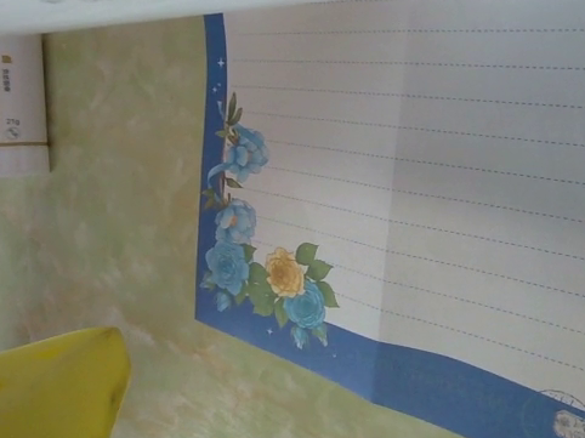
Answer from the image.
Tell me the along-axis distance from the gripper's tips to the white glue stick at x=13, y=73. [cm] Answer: The white glue stick at x=13, y=73 is 15.7 cm ahead.
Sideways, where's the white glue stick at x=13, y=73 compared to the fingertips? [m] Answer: Around 0.168 m to the left.
